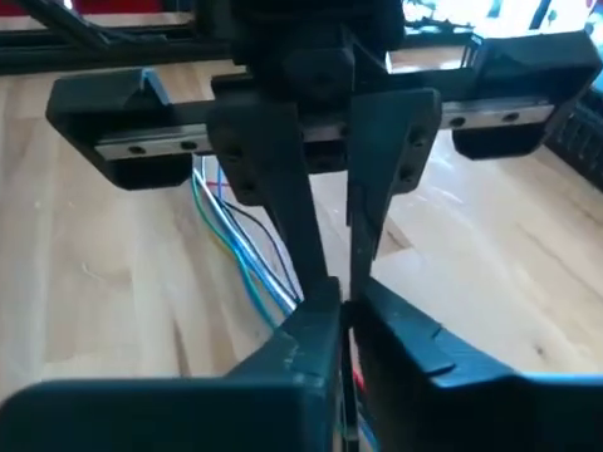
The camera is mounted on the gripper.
How far back from the lens is the surface at (197, 281) in m? Leave out the unit. Answer: 0.239
What is the depth value of the surface at (30, 357) in m? Leave out the unit. Answer: 0.200
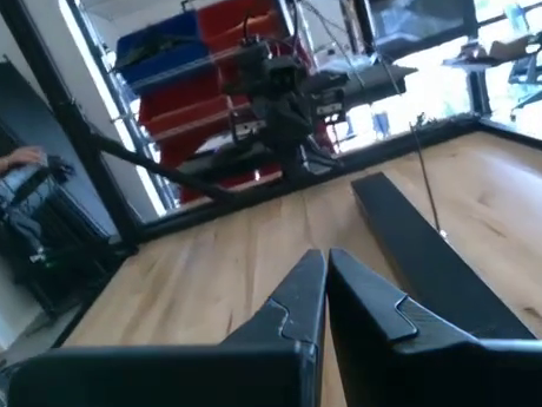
How far back from the lens is the surface at (1, 245) in m? Leave out the unit. Answer: 0.776
What is the depth value of the surface at (10, 300) in m? Leave out the unit. Answer: 2.619
